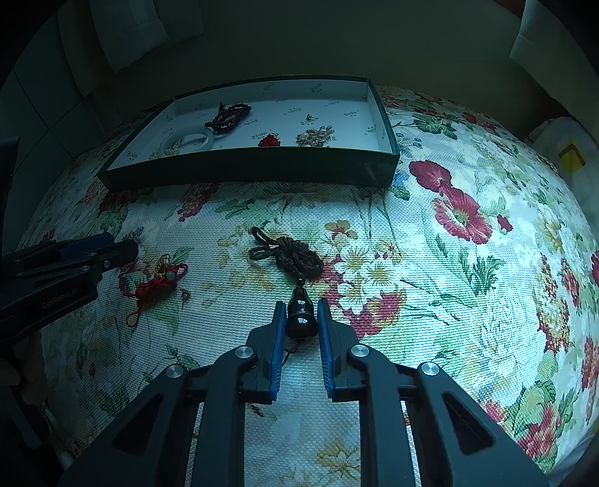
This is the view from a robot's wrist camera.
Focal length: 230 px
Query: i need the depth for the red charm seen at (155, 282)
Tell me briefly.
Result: About 13.0 cm from the camera.
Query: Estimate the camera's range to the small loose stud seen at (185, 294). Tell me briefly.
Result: That's 13.5 cm.
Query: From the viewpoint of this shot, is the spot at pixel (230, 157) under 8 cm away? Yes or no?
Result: No
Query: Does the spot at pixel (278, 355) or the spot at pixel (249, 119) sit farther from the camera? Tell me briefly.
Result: That would be the spot at pixel (249, 119).
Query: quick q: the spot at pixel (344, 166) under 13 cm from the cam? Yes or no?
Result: No
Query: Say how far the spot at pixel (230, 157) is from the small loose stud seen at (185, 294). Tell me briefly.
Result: Roughly 11.0 cm in a straight line.
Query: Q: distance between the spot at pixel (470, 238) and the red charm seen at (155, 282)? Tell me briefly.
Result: About 23.5 cm apart.
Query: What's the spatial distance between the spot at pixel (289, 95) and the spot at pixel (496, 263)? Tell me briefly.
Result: About 33.8 cm.
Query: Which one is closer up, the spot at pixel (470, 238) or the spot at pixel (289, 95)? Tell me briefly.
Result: The spot at pixel (470, 238) is closest.
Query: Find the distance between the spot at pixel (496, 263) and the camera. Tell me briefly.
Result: Looks like 13.3 cm.
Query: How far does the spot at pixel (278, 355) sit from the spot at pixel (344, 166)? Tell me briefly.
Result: My estimate is 13.9 cm.
